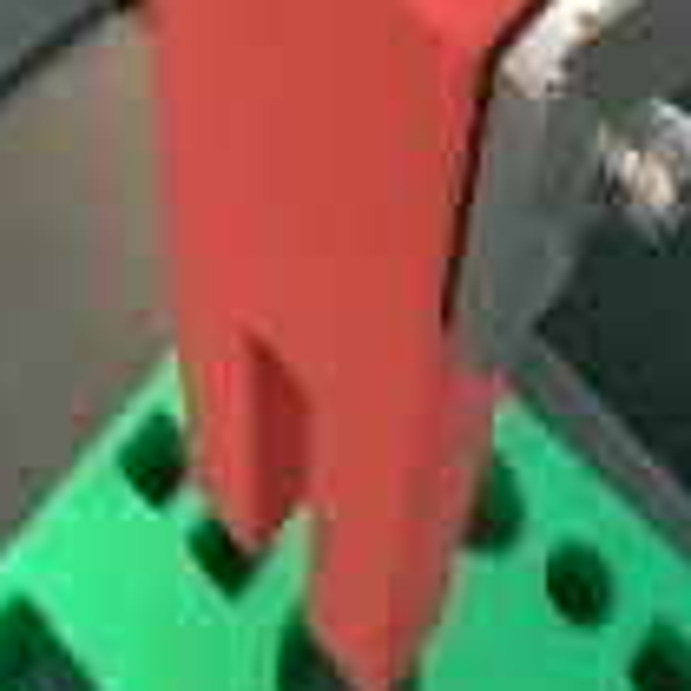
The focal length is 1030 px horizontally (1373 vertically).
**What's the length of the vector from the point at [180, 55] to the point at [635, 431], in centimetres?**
36.0 centimetres

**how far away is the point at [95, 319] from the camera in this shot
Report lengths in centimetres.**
48.1 centimetres

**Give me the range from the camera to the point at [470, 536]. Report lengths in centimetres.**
44.9 centimetres

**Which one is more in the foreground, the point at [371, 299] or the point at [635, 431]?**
The point at [371, 299]

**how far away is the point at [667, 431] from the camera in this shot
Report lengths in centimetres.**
46.4 centimetres

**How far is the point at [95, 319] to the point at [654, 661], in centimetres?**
26.8 centimetres

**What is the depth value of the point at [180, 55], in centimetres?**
15.5 centimetres

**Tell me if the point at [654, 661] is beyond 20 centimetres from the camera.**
Yes

